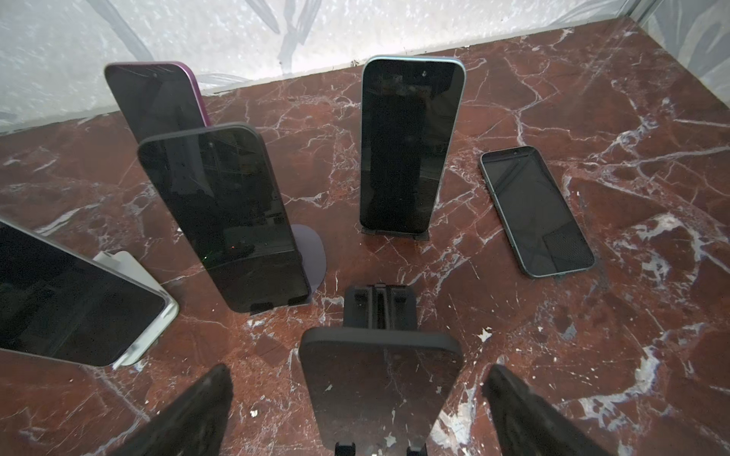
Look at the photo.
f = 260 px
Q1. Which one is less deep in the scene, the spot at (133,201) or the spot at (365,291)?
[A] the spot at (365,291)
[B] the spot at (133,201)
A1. A

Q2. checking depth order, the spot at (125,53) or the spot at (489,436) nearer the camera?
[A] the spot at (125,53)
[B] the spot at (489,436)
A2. B

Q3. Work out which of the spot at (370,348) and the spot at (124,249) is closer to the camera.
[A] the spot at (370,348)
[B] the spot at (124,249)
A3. A

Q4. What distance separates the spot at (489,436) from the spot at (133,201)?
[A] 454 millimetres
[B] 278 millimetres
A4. A

